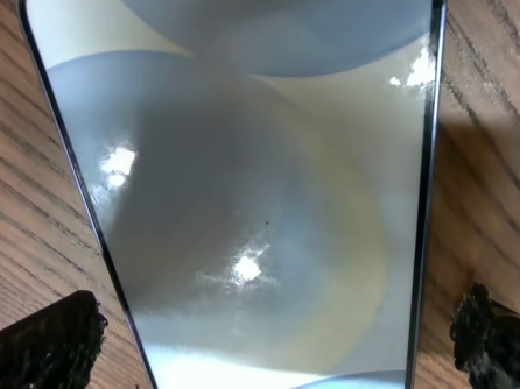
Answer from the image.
Question: Is the gripper pointing at the phone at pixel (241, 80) tightly enough, meaning within 0.03 m? Write 1 for yes and 0 for no.
Answer: 0

Question: What's the z-distance of the phone from the camera? Tell me briefly.
Answer: About 0.071 m.

